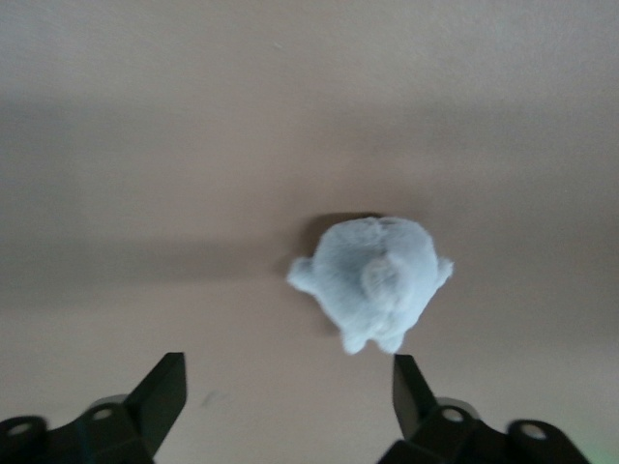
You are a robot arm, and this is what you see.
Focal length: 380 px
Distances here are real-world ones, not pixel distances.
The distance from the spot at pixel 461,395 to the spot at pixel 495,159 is 0.234 metres.
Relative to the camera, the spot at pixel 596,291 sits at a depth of 0.333 metres.
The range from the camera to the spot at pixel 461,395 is 0.367 metres.
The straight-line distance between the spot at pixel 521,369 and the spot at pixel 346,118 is 0.297 metres.
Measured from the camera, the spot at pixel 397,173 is 0.270 metres away.
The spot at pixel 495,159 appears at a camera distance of 0.273 metres.
